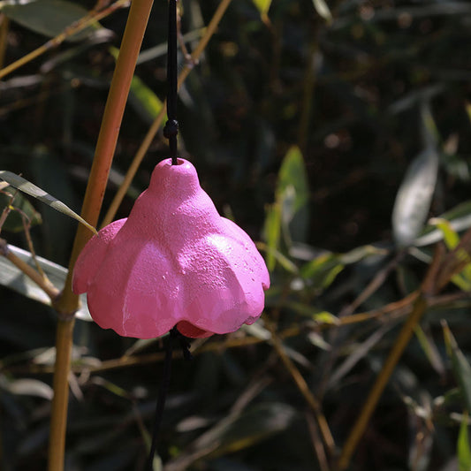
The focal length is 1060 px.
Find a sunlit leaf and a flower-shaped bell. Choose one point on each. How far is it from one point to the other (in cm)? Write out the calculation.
Sunlit leaf: at (414, 197), depth ≈ 52.1 cm
Flower-shaped bell: at (172, 265), depth ≈ 31.8 cm
Gap in the image plane ≈ 11.1 cm
Depth gap = 52.1 − 31.8 = 20.3 cm
Straight-line distance = √(gap in the image plane² + depth gap²) = √(11.1² + 20.3²) = 23.1 cm
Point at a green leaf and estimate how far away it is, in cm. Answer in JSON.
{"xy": [141, 96], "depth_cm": 47.7}
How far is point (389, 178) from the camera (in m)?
0.630
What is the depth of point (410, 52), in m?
0.626
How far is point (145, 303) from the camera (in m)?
0.313
